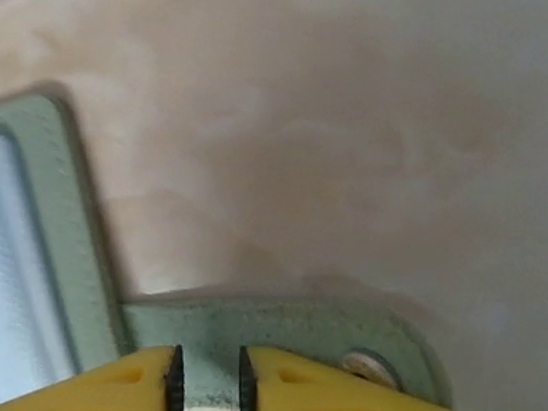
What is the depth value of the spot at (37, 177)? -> The depth is 10.0 cm.
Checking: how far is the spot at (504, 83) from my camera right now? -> About 7.9 cm.
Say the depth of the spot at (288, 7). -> Roughly 8.3 cm.
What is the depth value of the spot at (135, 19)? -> I'd estimate 8.9 cm.
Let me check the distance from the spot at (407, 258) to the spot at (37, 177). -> That's roughly 6.7 cm.
